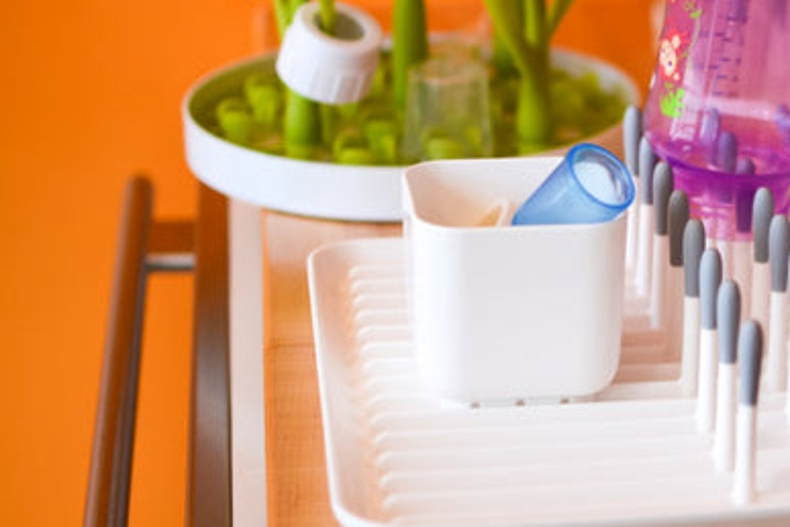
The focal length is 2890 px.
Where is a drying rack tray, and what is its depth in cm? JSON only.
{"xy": [668, 460], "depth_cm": 98.6}
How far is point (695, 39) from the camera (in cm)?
110.8
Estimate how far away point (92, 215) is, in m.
1.687
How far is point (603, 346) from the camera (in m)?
1.012
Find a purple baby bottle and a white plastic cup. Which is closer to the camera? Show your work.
Purple baby bottle: at (746, 45), depth ≈ 111.0 cm
White plastic cup: at (507, 289), depth ≈ 99.6 cm
Compare the depths: 99.6 < 111.0
Answer: white plastic cup
